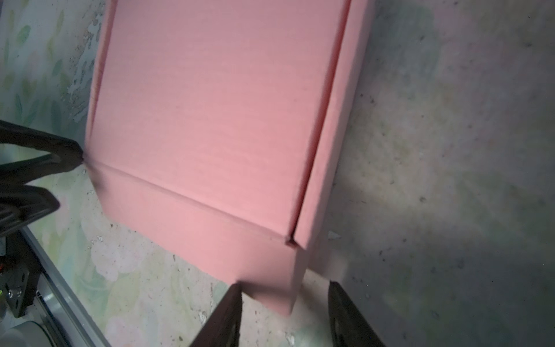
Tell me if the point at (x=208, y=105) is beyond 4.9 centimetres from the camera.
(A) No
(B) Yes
(B)
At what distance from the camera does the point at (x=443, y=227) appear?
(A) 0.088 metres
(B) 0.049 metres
(A)
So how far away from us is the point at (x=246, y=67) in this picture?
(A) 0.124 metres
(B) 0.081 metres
(B)
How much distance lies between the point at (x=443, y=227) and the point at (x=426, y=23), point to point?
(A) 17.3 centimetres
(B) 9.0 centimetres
(B)
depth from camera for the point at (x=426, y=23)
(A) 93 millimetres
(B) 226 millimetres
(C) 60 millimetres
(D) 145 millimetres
(A)
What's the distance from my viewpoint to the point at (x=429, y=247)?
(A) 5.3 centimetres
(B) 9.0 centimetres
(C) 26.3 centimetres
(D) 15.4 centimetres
(B)
